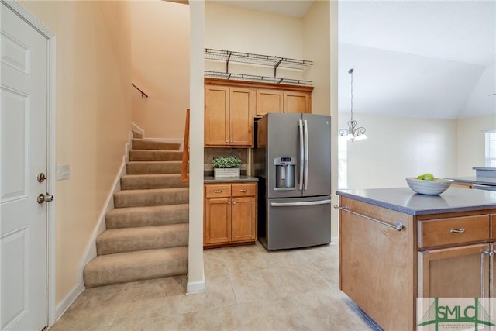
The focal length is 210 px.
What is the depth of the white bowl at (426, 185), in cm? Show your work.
Edges: (405, 180), (452, 182)
Physical size ≈ 33.6 cm
Size in pixels = sqrt((452 - 405)^2 + (182 - 180)^2) = 47 px
Distance from the camera = focal length * physical size / size in pixels = 210 * 33.6 / 47 = 150.1 cm
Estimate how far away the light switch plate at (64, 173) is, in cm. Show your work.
Edges: (63, 164), (63, 180)
Physical size ≈ 12.1 cm
Size in pixels = 180 - 164 = 16 px
Distance from the camera = focal length * physical size / size in pixels = 210 * 12.1 / 16 = 158.8 cm
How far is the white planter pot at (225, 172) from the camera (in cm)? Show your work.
Edges: (213, 173), (240, 172)
Physical size ≈ 40.7 cm
Size in pixels = sqrt((240 - 213)^2 + (173 - 172)^2) = 27 px
Distance from the camera = focal length * physical size / size in pixels = 210 * 40.7 / 27 = 316.6 cm
